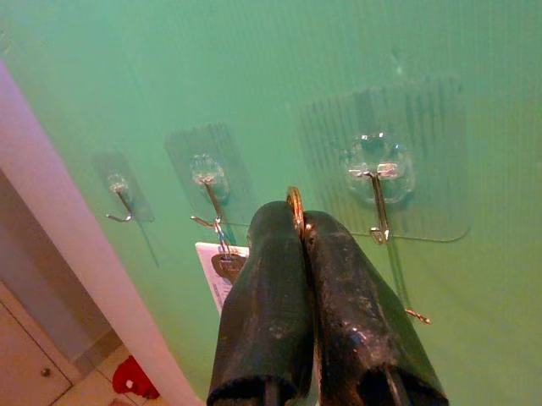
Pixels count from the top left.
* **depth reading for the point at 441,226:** 12.0cm
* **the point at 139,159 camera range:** 20.3cm
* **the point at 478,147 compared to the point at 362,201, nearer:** the point at 478,147
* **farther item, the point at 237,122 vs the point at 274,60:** the point at 237,122
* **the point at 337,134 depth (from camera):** 12.2cm
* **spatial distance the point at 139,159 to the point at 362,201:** 13.6cm
